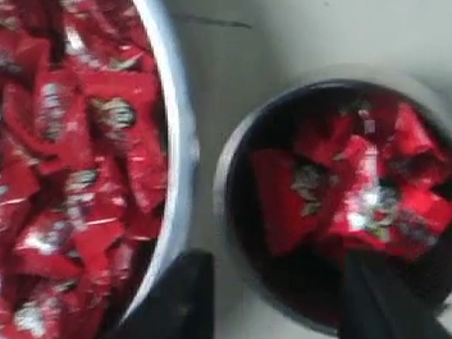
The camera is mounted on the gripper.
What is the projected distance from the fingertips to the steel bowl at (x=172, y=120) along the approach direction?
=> 9.0cm
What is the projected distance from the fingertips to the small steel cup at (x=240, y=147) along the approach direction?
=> 4.5cm
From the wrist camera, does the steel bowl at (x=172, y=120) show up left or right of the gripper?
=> left
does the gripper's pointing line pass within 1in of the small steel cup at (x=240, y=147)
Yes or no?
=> yes
